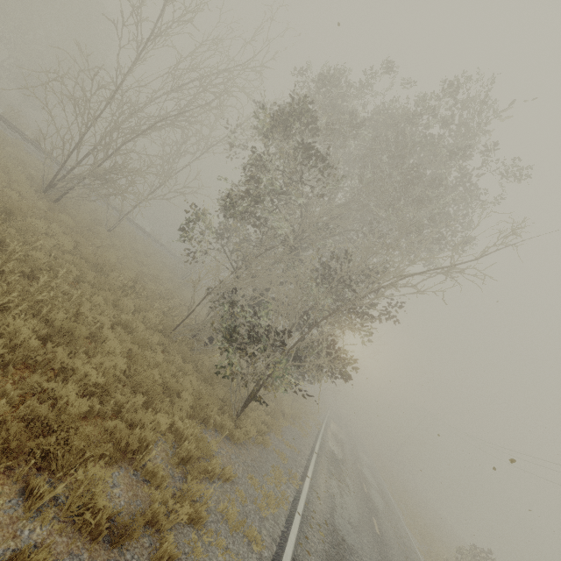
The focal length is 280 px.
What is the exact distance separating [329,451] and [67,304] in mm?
17043

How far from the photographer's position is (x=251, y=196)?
1071 cm

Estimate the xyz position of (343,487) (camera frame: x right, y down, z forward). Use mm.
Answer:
(3008, 9948, 13461)

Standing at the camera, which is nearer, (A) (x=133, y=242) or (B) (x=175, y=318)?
(B) (x=175, y=318)

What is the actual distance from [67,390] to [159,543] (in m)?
2.74

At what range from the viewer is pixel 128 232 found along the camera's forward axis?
26.2 m

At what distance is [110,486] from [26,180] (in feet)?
49.0

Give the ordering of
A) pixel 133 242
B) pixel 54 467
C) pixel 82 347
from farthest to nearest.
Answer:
pixel 133 242 → pixel 82 347 → pixel 54 467

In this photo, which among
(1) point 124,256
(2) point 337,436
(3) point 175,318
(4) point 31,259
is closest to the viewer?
(4) point 31,259

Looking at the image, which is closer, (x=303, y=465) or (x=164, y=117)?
(x=303, y=465)

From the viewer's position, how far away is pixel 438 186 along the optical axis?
11555 mm

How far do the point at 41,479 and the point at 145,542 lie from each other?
174 centimetres

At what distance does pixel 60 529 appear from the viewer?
3277 millimetres

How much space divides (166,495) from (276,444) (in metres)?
7.86

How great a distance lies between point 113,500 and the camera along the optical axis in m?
4.16

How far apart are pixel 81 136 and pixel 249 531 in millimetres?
17495

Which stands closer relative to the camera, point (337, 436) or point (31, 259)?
point (31, 259)

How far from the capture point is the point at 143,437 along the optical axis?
5.30 meters

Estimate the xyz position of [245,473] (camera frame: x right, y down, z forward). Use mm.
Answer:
(-967, 5399, 7836)

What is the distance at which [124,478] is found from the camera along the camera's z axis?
464 cm

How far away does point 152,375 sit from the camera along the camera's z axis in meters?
7.02

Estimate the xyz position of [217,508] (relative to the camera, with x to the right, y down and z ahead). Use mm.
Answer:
(-1274, 4643, 5703)
